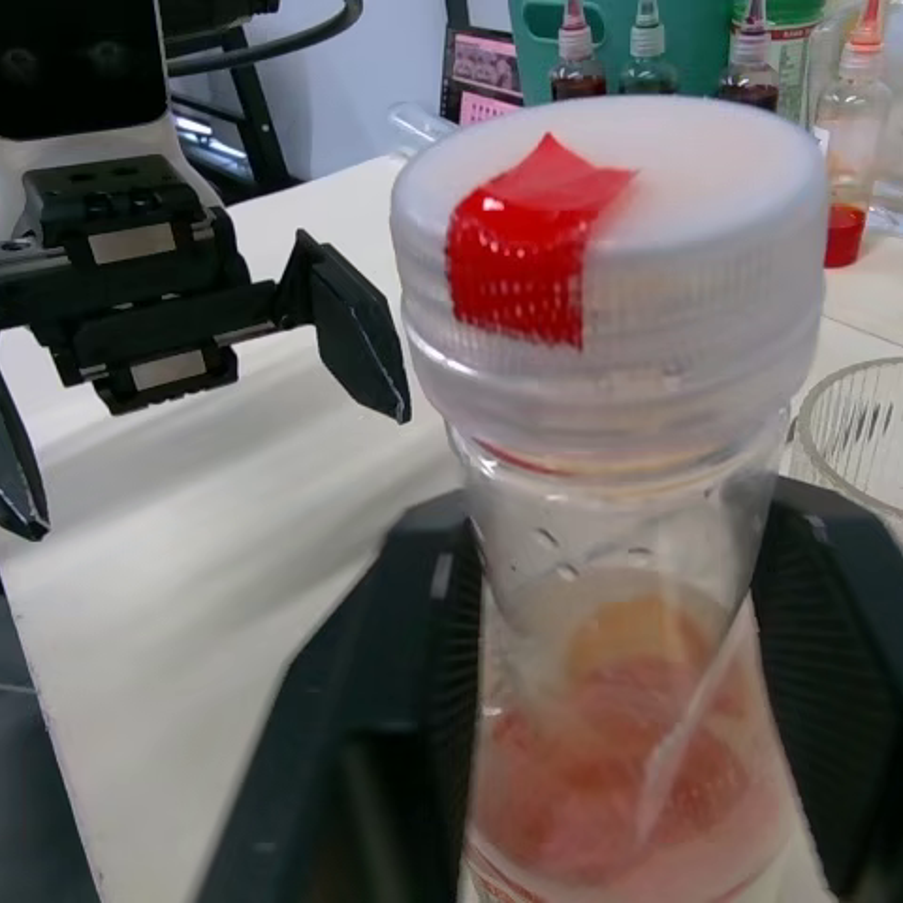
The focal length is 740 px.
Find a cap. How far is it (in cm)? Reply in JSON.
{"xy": [698, 281], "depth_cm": 5.7}
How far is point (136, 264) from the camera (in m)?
0.180
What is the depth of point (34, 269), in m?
0.169
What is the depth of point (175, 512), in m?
0.319
